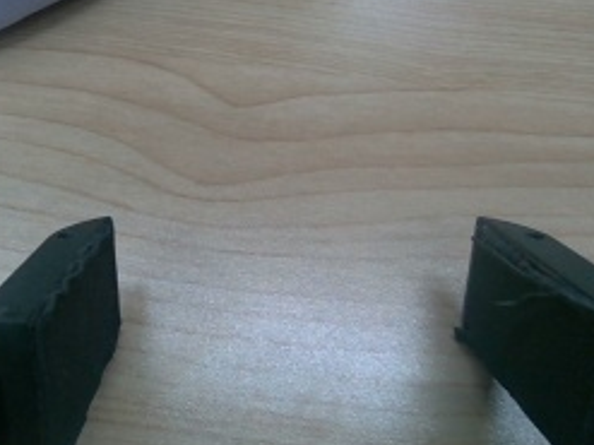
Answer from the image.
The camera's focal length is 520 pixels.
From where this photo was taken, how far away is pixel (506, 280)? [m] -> 0.081 metres
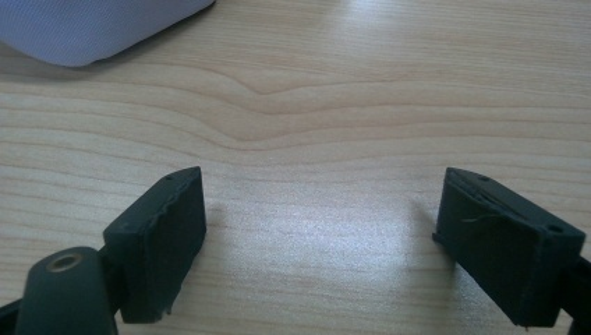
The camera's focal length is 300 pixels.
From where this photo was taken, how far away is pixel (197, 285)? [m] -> 0.093 metres
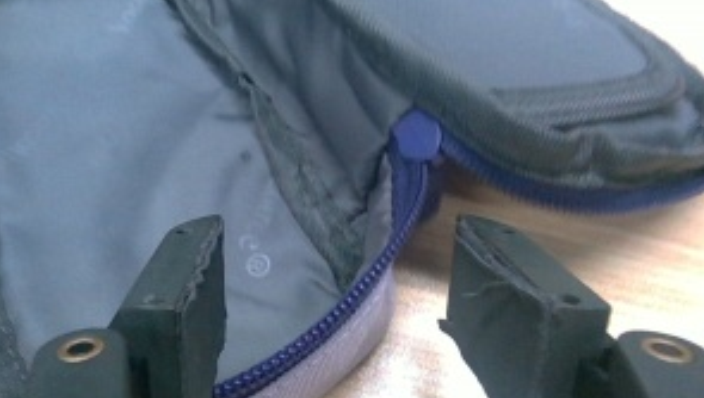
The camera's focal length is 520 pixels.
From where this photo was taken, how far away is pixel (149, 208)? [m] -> 0.149 metres
